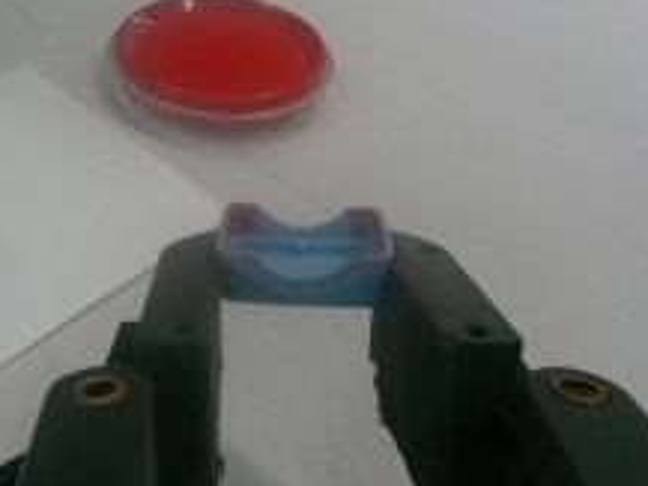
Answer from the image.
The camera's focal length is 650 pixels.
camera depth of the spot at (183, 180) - 0.197 m
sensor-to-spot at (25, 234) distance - 0.170 m
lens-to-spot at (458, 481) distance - 0.071 m
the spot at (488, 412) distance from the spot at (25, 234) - 0.142 m
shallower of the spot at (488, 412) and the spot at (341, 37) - the spot at (488, 412)
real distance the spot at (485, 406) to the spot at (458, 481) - 0.009 m
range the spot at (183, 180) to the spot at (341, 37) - 0.115 m
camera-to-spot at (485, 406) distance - 0.070 m
